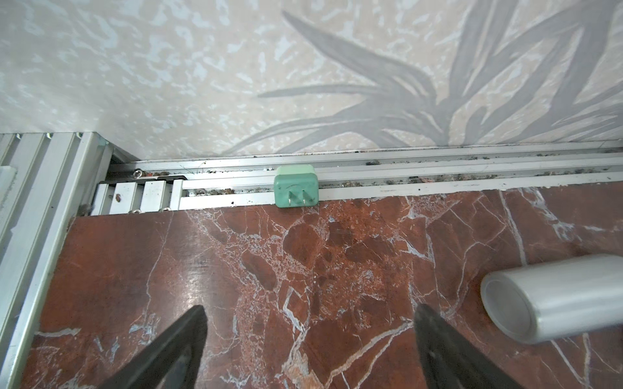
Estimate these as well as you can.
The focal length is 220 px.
Q: The silver spray bottle at (552, 300) is not as close as the green plug to which side edge of the photo, right or left?
A: left
Q: If the silver spray bottle at (552, 300) and the green plug traded places, would the silver spray bottle at (552, 300) then be on the right or left of the green plug in the photo?
A: left
